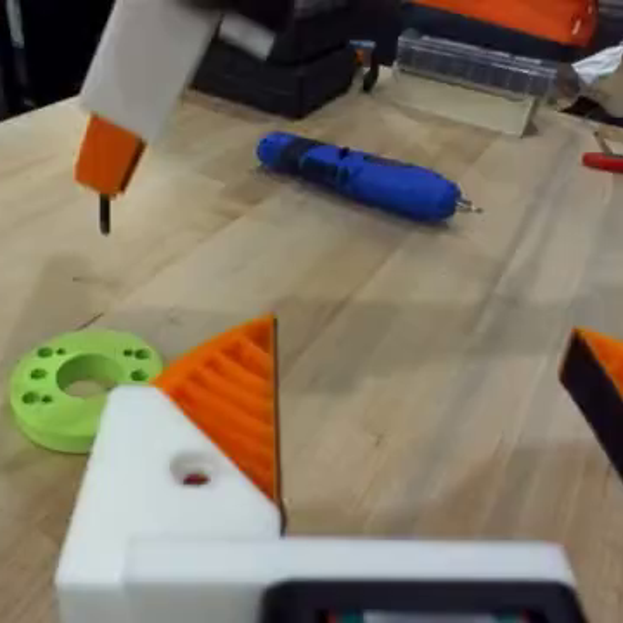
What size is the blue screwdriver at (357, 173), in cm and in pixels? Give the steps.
Real size ≈ 21.8 cm
Edges: (262, 141), (468, 210)
Size in pixels = √((468 − 262)² + (210 − 141)²) = 217 px
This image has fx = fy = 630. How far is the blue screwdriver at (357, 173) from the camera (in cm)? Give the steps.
Distance from the camera = focal length × real size ÷ size in pixels = 630 × 21.8 ÷ 217 = 63.3 cm
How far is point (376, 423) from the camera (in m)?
0.391
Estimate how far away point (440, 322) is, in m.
0.478
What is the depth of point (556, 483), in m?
0.365
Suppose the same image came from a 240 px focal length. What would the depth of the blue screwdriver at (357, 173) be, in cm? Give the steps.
Distance from the camera = focal length × real size ÷ size in pixels = 240 × 21.8 ÷ 217 = 24.1 cm
